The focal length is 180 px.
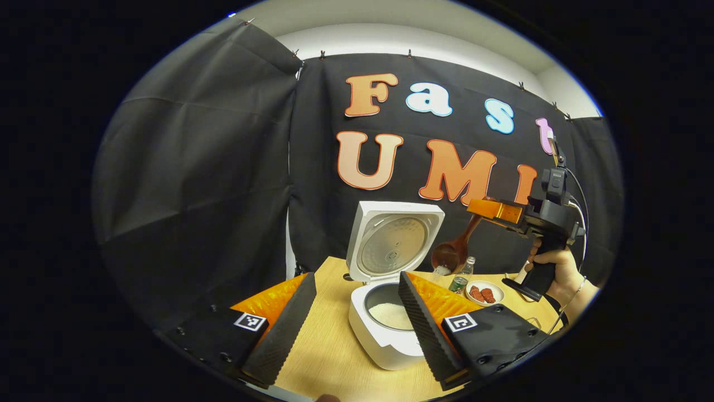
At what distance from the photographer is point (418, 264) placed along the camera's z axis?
0.447 m

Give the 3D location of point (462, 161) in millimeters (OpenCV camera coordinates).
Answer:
(481, -211, 683)

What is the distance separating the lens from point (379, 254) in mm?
385

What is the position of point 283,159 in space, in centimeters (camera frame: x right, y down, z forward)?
(-36.8, -24.9, 83.6)

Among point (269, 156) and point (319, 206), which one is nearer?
point (269, 156)

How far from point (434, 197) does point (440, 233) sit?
0.197 metres

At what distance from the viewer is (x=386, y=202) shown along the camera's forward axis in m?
0.344

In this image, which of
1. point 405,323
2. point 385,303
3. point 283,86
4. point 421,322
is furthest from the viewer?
point 283,86

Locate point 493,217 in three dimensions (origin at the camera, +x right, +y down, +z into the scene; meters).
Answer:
(0.193, 0.023, 0.193)

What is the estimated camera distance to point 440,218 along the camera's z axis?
1.283ft

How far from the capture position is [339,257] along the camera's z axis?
971 mm

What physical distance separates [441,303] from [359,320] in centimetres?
30.5

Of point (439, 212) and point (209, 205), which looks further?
point (209, 205)

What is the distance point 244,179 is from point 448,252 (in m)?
0.745

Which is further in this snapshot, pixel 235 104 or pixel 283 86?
pixel 283 86

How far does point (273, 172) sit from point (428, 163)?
0.716m

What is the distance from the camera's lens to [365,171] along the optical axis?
807 millimetres

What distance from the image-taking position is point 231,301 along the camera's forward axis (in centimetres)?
52.9

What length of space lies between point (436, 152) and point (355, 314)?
29.30 inches

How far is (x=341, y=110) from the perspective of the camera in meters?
0.782

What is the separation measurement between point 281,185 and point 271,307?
84.9 cm

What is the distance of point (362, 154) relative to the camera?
0.794 meters

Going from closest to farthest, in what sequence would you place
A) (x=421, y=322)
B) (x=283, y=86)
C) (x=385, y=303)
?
1. (x=421, y=322)
2. (x=385, y=303)
3. (x=283, y=86)
